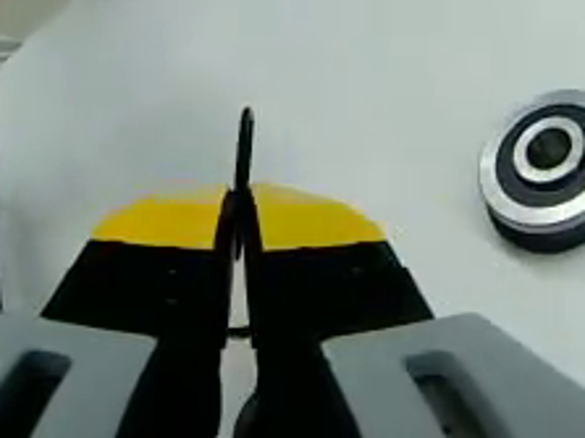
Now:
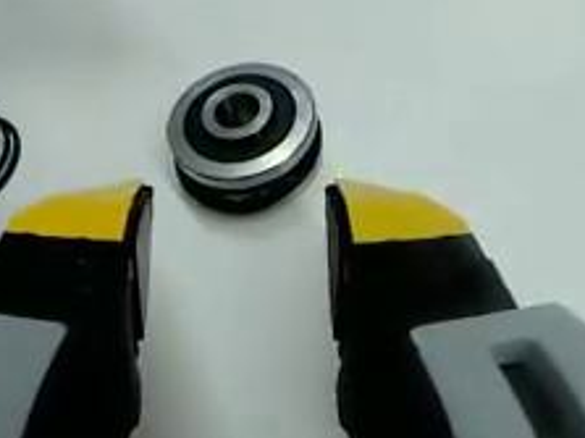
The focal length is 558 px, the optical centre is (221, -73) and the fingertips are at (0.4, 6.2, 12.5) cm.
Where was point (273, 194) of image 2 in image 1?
out of view
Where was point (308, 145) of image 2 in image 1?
out of view
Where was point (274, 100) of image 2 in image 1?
out of view
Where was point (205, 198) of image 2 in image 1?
[525, 242]
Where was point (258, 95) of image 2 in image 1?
[568, 129]
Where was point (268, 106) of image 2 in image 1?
[580, 140]
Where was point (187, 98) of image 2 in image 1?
[494, 142]
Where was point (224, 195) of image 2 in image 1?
[545, 238]
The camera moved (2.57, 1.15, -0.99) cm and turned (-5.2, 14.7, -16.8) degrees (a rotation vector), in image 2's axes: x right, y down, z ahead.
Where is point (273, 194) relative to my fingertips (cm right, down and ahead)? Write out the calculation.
In image 1: out of view, so can't triangulate
Estimated depth ~ 13.6 cm
Right of the camera ~ 1.4 cm
Down from the camera ~ 7.1 cm
From the fingertips = (right, down, depth) - fingertips = (1.4, 7.1, 13.6) - (0.4, 6.2, 12.5) = (1.0, 0.9, 1.1) cm
Between the fingers? maybe
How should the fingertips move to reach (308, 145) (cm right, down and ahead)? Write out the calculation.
In image 1: out of view, so can't triangulate
Estimated depth ~ 13.7 cm
Right of the camera ~ 2.3 cm
Down from the camera ~ 5.7 cm
From the fingertips = (right, down, depth) - fingertips = (2.3, 5.7, 13.7) - (0.4, 6.2, 12.5) = (1.9, -0.5, 1.2) cm
Between the fingers? maybe
